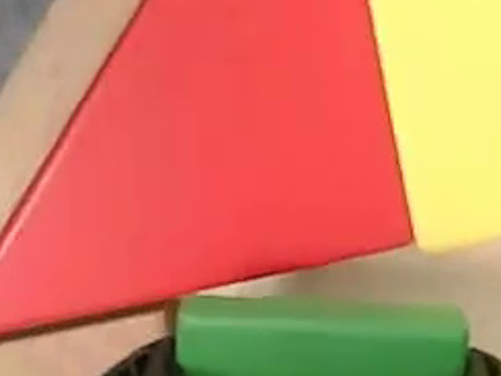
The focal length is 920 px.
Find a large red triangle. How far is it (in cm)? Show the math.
Location: (226, 155)
Endpoints: (122, 38), (405, 209)
Size in the image = √((405 − 122)² + (209 − 38)²) = 331 px
True size ≈ 4.5 cm
Depth = focal length × true size ÷ size in the image = 920 × 4.5 ÷ 331 = 12.5 cm
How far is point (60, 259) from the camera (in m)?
0.130
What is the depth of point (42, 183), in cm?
12.8
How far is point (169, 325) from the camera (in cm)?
13.4
